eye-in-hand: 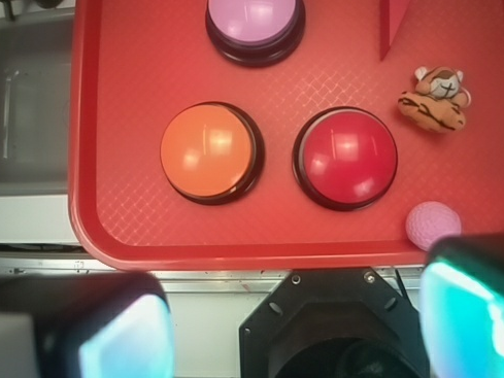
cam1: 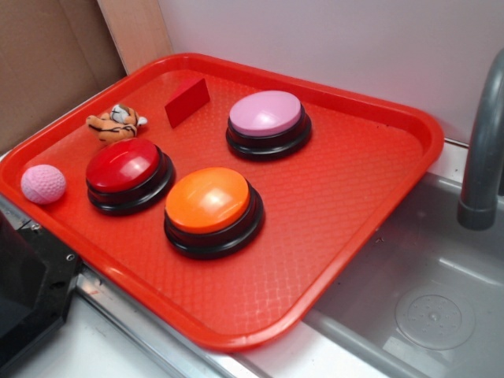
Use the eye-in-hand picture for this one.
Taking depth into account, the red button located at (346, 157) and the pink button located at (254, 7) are 143 mm apart.
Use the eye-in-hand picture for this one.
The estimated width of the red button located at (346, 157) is 83 mm.
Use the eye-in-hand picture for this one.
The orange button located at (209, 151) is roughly 81 mm across.
